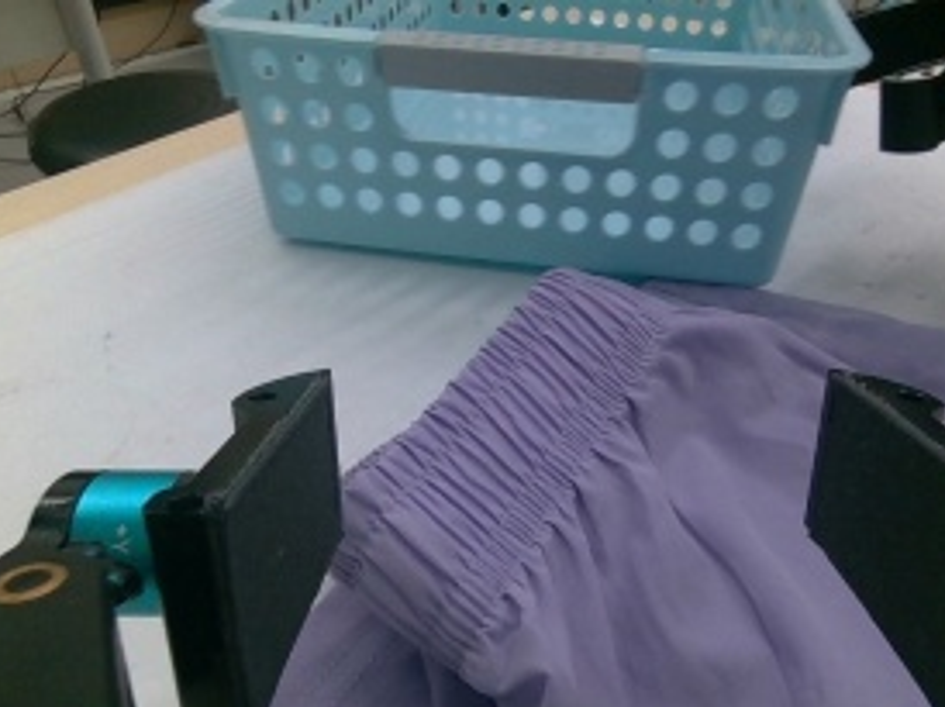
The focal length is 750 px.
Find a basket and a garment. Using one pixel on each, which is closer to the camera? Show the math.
Basket: pixel (584, 163), depth ≈ 25.5 cm
Garment: pixel (594, 653), depth ≈ 16.3 cm
Comparison: 16.3 < 25.5
Closer to the camera: garment
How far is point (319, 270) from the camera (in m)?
0.288
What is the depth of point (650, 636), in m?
0.176
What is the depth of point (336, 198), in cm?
28.4
